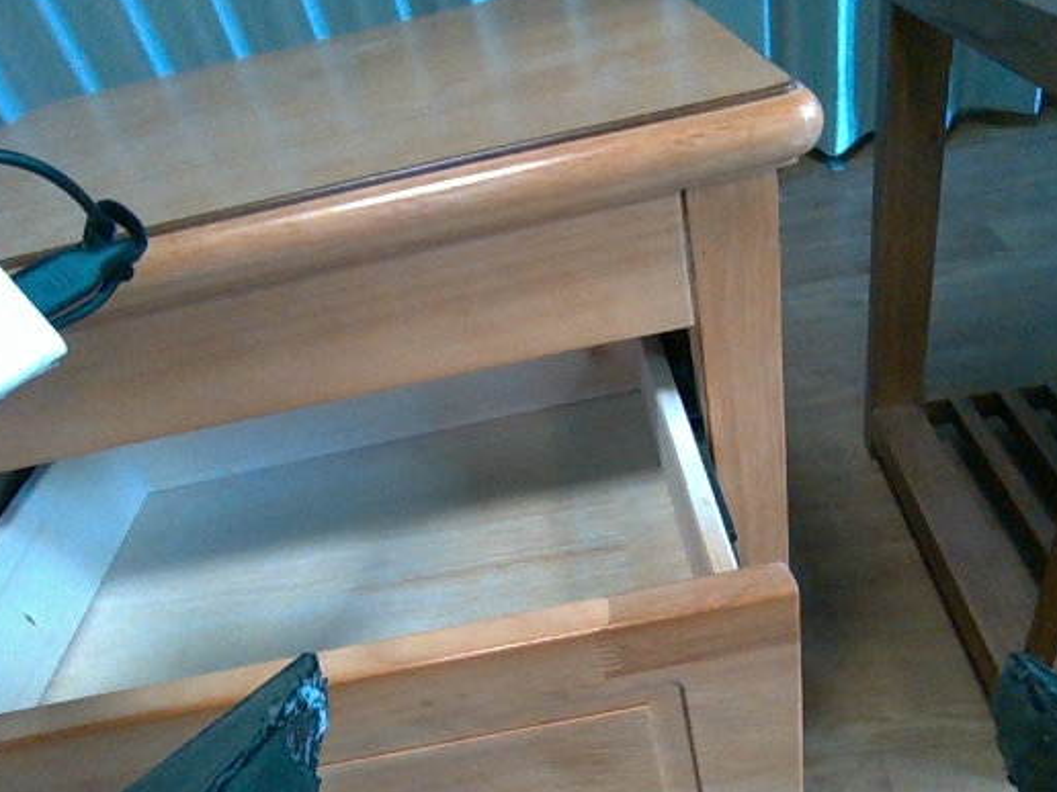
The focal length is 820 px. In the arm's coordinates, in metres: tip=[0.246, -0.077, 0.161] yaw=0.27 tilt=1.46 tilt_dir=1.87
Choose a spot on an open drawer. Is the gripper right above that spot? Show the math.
Open drawer: pixel (533, 739)
Spot straight below the gripper: below the picture
Error right in the picture ~ -0.053 m
Error up in the picture ~ 0.102 m
Picture right, in the arm's axes = (cos(yaw), sin(yaw)) = (cos(0.27), sin(0.27)) = (0.964, 0.267)
Picture up, in the arm's axes = (-sin(yaw), cos(yaw)) = (-0.267, 0.964)
Move = error right * picture right + error up * picture up = -0.053 * (0.964, 0.267) + 0.102 * (-0.267, 0.964) = (-0.078, 0.084) m
Target = tip + move = (0.246, -0.077) + (-0.078, 0.084) = (0.168, 0.007) m
Length of the move = sqrt((-0.078)**2 + 0.084**2) = 0.115 m
Lined up (within 0.02 m)? 0.115 >= 0.02, so no
